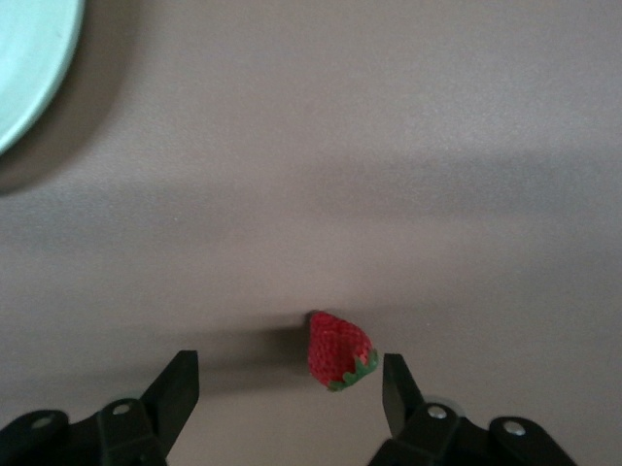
gripper tip distance to the plate at pixel x=40, y=29	17.6cm.
fingertip-to-red strawberry at pixel x=342, y=353 distance	2.5cm.
